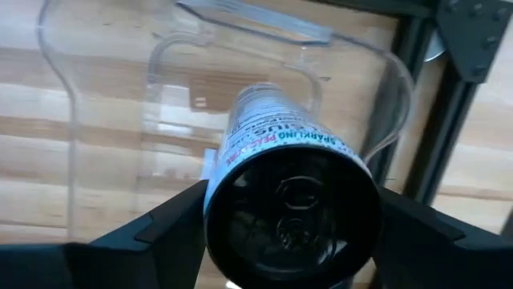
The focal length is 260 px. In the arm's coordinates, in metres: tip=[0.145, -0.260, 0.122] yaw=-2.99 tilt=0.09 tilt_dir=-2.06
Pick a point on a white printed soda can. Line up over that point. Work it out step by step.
White printed soda can: pixel (292, 193)
Where the gripper would land: (286, 188)
Gap right in the picture: about -0.002 m
Gap up in the picture: about 0.009 m
Picture right, in the arm's axes = (cos(yaw), sin(yaw)) = (cos(-2.99), sin(-2.99)) = (-0.989, -0.151)
Picture up, in the arm's axes = (-sin(yaw), cos(yaw)) = (0.151, -0.989)
Move = gap right * picture right + gap up * picture up = -0.002 * (-0.989, -0.151) + 0.009 * (0.151, -0.989) = (0.003, -0.009) m
New position = tip + move = (0.145, -0.260) + (0.003, -0.009) = (0.148, -0.269) m
Length of the move = sqrt(0.003^2 + (-0.009)^2) = 0.009 m
Lined up to begin with (within 0.02 m)? 0.009 < 0.02, so yes
